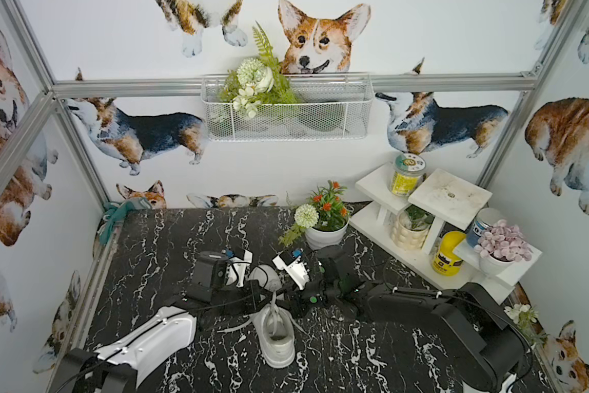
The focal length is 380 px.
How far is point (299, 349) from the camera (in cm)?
92.8
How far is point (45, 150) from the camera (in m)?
0.93
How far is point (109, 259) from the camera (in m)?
1.14
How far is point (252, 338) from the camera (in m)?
0.95
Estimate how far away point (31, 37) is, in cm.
84.1
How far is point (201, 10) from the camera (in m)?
0.83
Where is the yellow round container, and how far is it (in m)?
(447, 263), 1.005 m
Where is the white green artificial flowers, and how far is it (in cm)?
(255, 83), 80.1 cm
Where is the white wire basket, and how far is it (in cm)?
(326, 106), 85.7 cm
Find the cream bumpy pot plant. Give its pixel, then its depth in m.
(409, 232), 1.064 m
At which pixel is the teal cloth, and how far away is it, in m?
(115, 212), 1.203 m
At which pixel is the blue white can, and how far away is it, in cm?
(485, 219), 87.2 cm
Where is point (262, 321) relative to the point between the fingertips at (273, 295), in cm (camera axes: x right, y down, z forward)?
-2.5, 6.1, 1.1
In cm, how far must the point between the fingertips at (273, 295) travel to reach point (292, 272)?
8.1
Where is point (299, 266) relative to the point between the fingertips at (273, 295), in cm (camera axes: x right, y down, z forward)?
5.8, -6.9, -3.2
